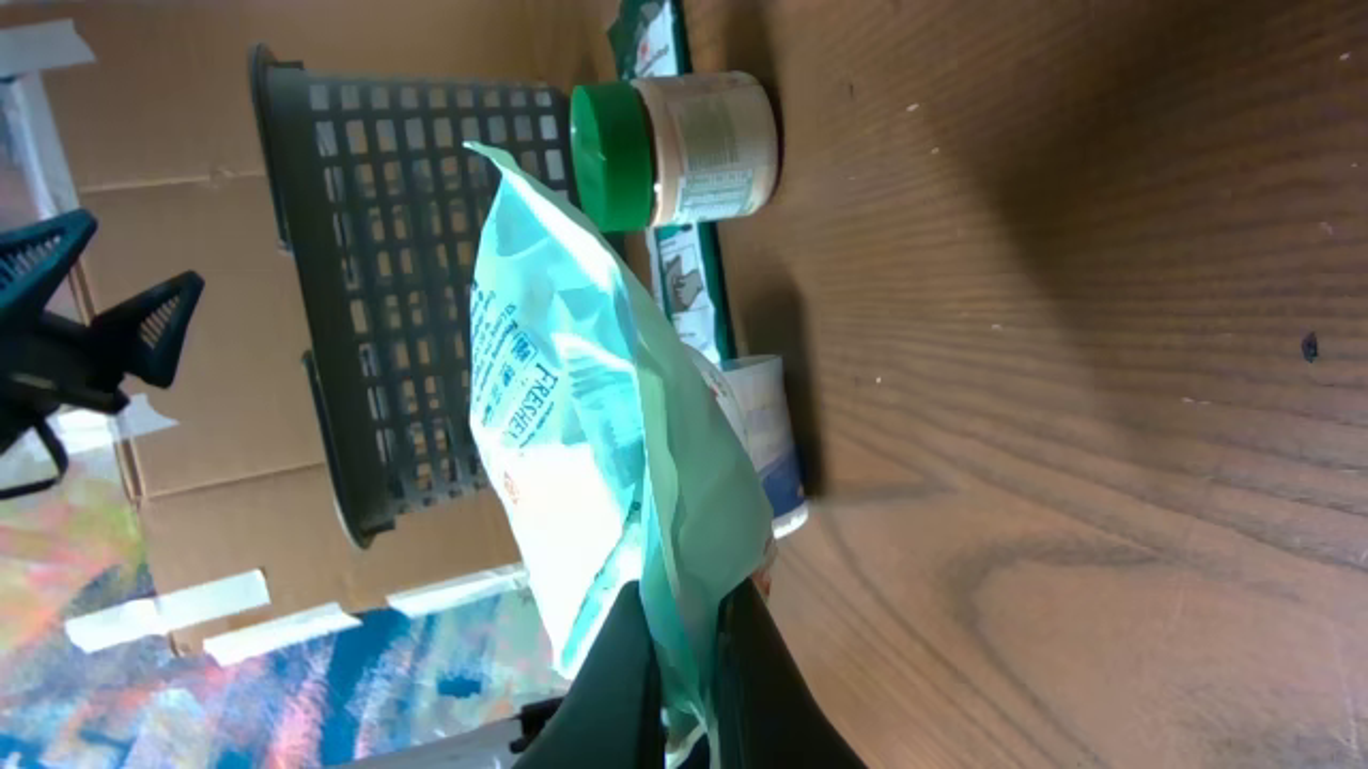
is the little jar at column 672, row 135 thinner than 0.03 m across
1) Yes 2) No
2
The little jar at column 672, row 135 — how long is it?
1) 0.092 m 2) 0.340 m 3) 0.177 m
1
How far does the basket at column 381, row 191 lie from the point of view of this shot?
1) 0.563 m 2) 0.991 m
1
